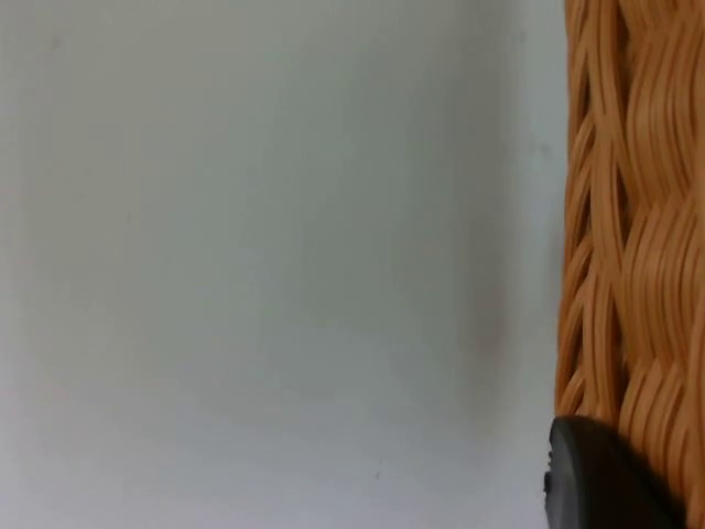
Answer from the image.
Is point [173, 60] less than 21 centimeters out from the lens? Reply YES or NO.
NO
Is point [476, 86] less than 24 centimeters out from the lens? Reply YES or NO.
NO
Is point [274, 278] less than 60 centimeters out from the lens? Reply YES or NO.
YES
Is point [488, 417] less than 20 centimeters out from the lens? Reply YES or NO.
NO
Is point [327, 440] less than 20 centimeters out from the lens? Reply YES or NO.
NO
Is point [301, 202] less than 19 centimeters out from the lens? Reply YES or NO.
NO
